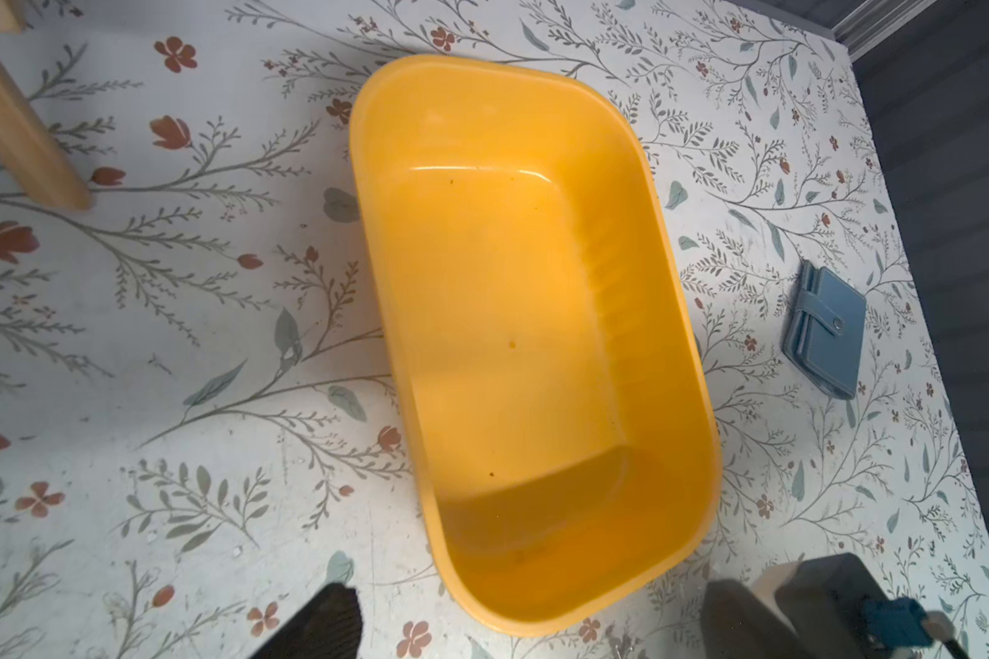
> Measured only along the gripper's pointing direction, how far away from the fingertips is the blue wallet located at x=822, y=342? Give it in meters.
About 0.285 metres.
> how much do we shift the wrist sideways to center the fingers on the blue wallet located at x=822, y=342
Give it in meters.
Right 0.269 metres.
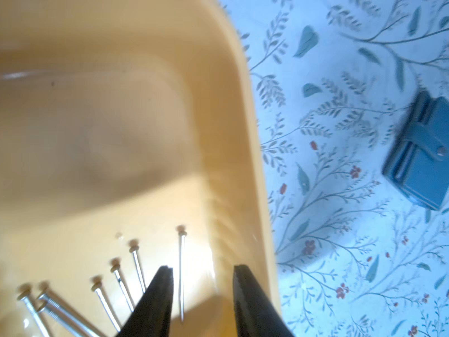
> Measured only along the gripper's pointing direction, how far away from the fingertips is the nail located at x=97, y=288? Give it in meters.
About 0.020 metres.
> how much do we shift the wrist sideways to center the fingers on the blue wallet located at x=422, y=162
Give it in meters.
Right 0.242 metres.
